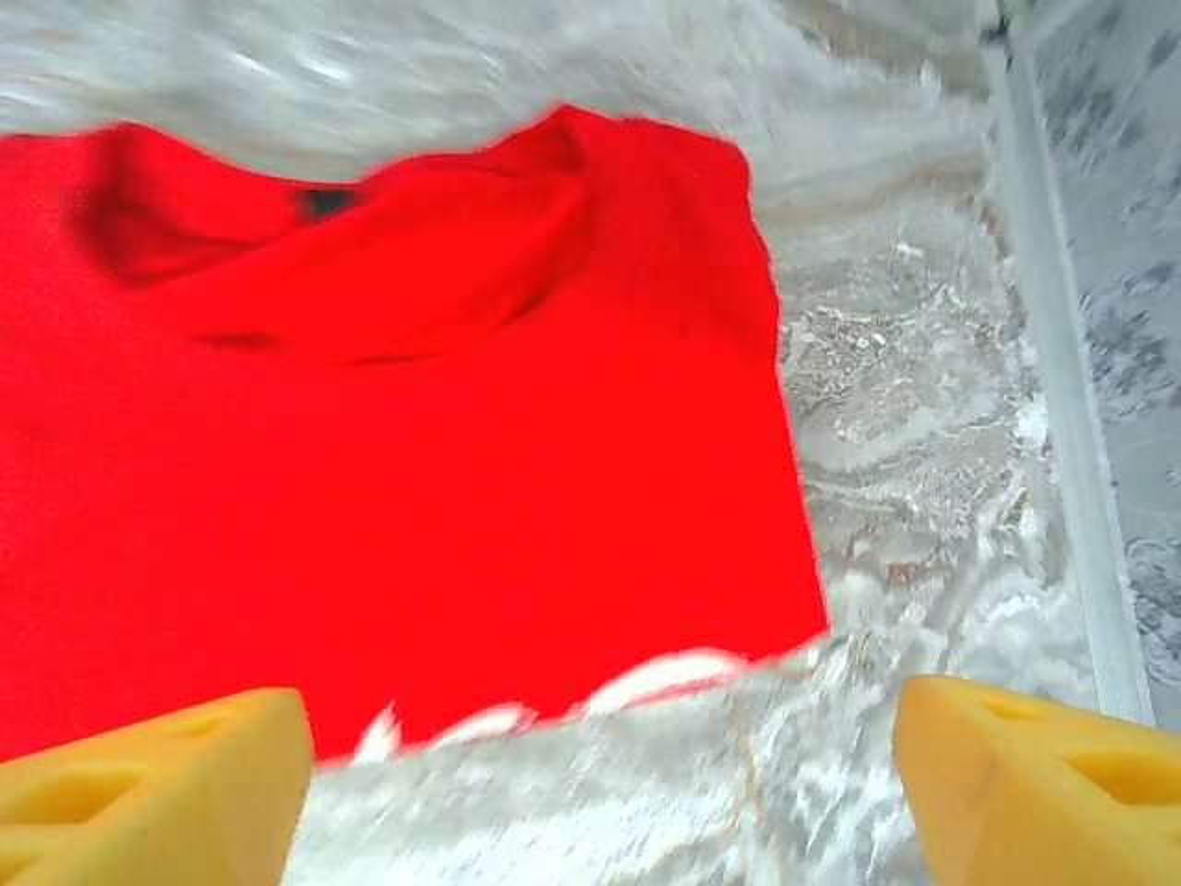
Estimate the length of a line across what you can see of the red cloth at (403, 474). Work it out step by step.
Real span ≈ 16.3 cm
Edge pixels: (392, 165), (414, 739)
Span in pixels = √((414 - 392)² + (739 - 165)²) = 574 px
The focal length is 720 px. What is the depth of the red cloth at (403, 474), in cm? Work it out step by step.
Depth = focal length · real span / span in pixels = 720 · 16.3 / 574 = 20.4 cm
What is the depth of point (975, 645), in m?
0.255
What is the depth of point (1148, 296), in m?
0.305
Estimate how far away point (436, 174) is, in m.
0.205
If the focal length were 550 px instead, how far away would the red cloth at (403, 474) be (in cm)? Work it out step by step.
Depth = focal length · real span / span in pixels = 550 · 16.3 / 574 = 15.6 cm
